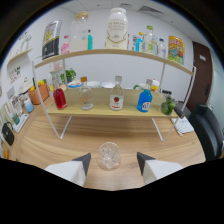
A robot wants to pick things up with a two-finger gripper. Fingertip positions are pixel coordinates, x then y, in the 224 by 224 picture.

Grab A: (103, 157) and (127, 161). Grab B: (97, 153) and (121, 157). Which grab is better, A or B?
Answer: B

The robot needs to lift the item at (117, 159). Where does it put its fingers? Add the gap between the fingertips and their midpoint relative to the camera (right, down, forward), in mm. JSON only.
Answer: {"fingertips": [[94, 157], [122, 157]], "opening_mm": 89, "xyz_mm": [-11, 143, 251]}

